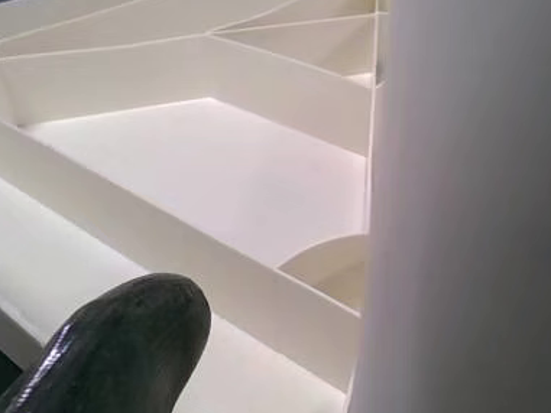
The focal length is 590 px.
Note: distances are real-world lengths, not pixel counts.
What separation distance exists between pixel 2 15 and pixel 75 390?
27.4 centimetres

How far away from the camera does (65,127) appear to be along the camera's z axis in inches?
9.90

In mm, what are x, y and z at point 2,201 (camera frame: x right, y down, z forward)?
(-91, -1, 201)

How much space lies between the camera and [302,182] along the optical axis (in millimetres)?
208

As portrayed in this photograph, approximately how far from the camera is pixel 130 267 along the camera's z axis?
172mm

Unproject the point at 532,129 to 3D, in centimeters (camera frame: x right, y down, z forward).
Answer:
(2.3, -0.7, 5.1)

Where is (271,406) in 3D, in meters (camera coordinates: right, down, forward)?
(-0.001, 0.043, 0.123)

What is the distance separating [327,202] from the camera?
0.194 m

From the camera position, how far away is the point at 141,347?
0.076 meters

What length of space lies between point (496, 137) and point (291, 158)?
174 mm

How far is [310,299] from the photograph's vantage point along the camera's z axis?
0.417ft

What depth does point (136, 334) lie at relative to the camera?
0.076 meters

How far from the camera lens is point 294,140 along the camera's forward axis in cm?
23.8

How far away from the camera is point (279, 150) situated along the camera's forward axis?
9.09 inches

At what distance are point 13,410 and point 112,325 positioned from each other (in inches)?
0.61
